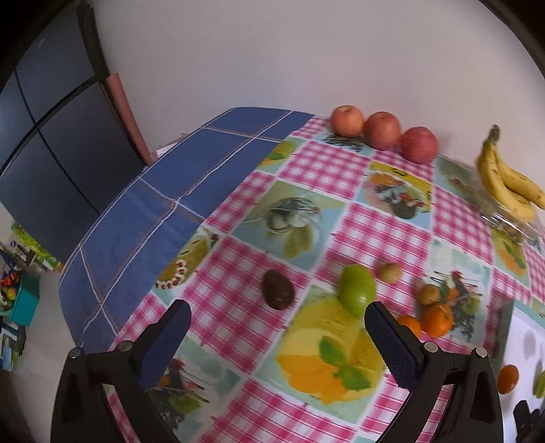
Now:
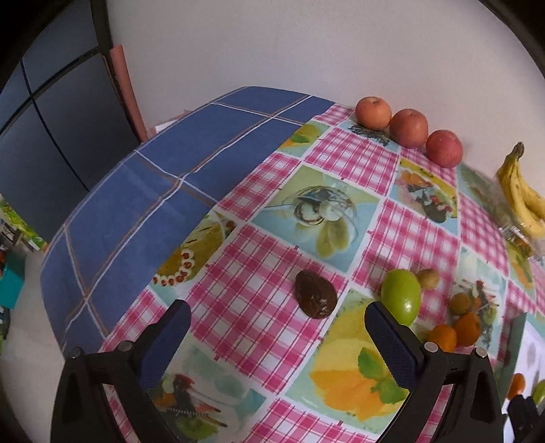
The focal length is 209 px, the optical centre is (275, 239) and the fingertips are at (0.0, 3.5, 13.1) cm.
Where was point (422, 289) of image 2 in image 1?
[386, 283]
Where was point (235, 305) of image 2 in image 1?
[217, 301]
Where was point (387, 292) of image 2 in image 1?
[343, 286]
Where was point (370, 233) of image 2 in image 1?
[334, 235]
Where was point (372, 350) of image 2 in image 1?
[334, 339]
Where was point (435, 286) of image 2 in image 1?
[400, 279]
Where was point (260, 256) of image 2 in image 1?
[237, 262]
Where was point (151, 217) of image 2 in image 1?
[153, 234]
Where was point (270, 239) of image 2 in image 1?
[245, 247]
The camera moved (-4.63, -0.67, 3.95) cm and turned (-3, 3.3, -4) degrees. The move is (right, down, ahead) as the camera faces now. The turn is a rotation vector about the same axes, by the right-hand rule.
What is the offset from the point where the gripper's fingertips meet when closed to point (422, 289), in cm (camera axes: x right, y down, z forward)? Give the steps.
Same point in image 1: (386, 283)
Lens distortion: too large to triangulate
Depth ≈ 17.5 cm
Right of the camera ≈ 15.4 cm
Down from the camera ≈ 5.2 cm
From the fingertips = (right, down, depth) - fingertips = (15.4, 5.2, 17.5) - (0.0, 3.5, 13.1) = (15.4, 1.7, 4.4) cm
If I closed now, would that point be between the fingertips? no
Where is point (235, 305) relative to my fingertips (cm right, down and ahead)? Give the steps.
Same point in image 1: (217, 301)
Lens distortion: too large to triangulate
Depth ≈ 18.0 cm
Right of the camera ≈ -3.6 cm
Down from the camera ≈ 5.9 cm
From the fingertips = (right, down, depth) - fingertips = (-3.6, 5.9, 18.0) - (0.0, 3.5, 13.1) = (-3.6, 2.4, 4.9) cm
If I closed now, would that point be between the fingertips? no
